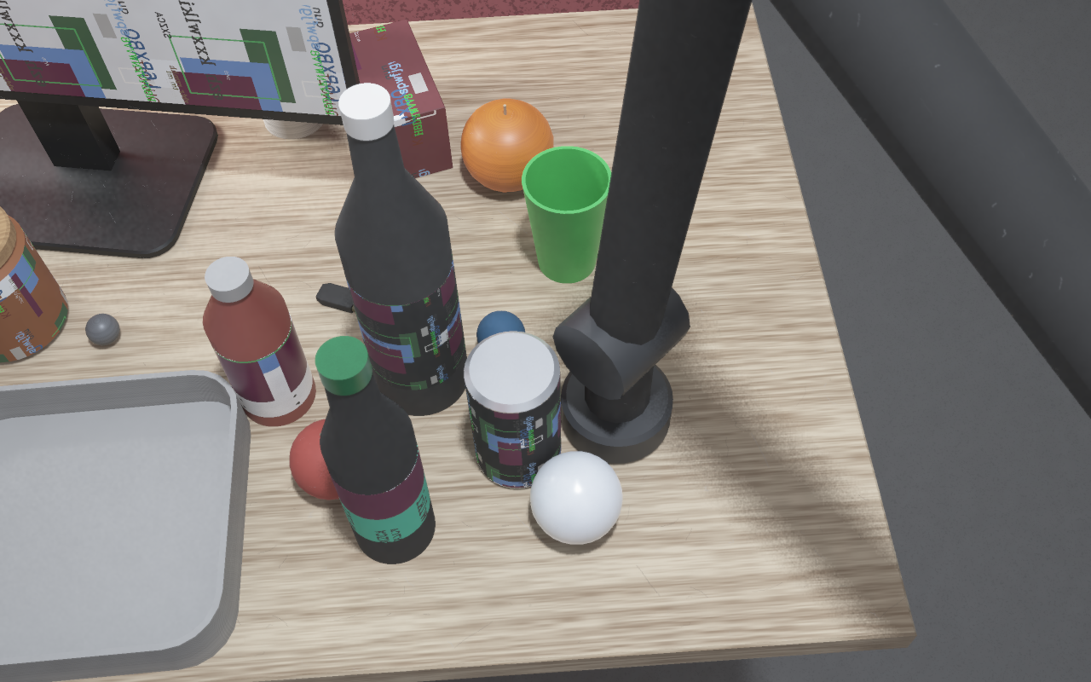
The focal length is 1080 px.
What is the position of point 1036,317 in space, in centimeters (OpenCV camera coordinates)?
(18.9, -0.9, 41.7)

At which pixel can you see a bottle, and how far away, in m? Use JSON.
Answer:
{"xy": [372, 457], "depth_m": 0.666}

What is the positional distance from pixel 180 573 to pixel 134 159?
419 millimetres

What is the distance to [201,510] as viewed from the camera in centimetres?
81.3

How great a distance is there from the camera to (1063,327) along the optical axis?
1.351 feet

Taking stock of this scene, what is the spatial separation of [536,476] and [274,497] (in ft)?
0.68

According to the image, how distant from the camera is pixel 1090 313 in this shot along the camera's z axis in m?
0.41

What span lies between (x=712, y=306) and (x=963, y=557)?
3.584 ft

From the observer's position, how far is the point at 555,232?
0.86 m

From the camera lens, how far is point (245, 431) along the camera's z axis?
2.745 feet

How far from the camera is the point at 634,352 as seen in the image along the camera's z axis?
0.72 meters

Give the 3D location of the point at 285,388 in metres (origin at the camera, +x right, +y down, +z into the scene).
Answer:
(-0.197, 0.036, 0.820)

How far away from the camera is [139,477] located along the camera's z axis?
829mm

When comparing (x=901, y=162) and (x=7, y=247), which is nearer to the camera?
(x=901, y=162)

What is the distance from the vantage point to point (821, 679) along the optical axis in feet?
5.49

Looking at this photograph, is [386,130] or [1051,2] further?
[1051,2]

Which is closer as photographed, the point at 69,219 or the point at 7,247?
the point at 7,247

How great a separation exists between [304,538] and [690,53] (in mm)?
483

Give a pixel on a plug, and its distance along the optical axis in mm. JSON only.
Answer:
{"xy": [335, 297], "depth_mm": 914}
